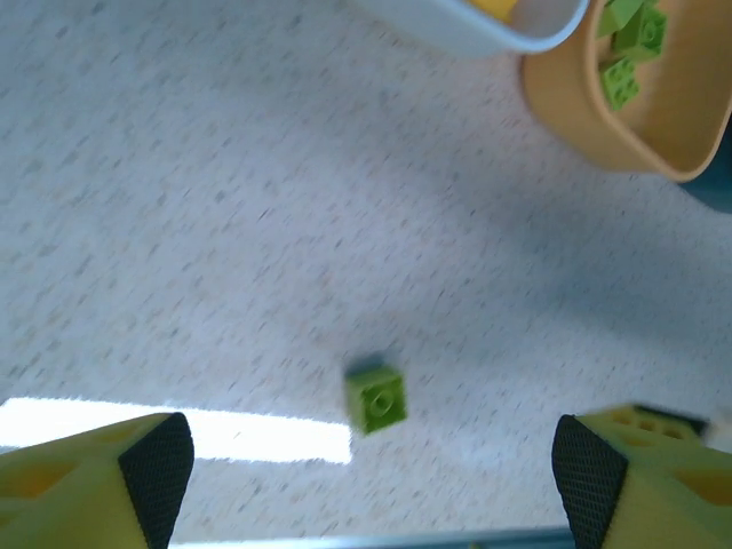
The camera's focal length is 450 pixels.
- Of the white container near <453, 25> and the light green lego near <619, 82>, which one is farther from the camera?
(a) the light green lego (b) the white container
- (a)
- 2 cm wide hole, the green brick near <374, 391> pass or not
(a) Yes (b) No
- (b)
